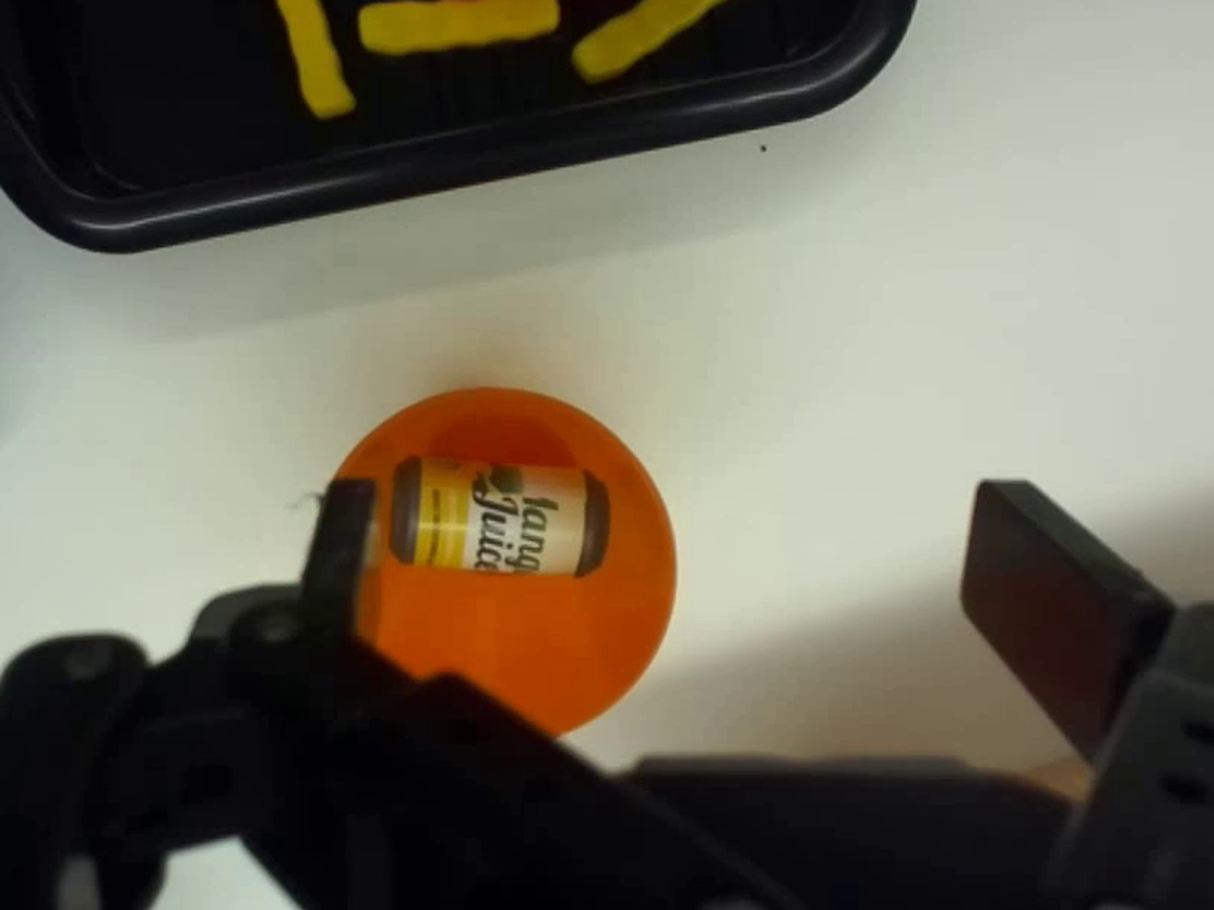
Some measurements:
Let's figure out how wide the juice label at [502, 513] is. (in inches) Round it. 1 in
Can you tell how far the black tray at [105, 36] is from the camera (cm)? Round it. 30 cm
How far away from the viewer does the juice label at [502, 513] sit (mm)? 249 mm
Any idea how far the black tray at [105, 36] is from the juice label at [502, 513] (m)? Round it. 0.17 m
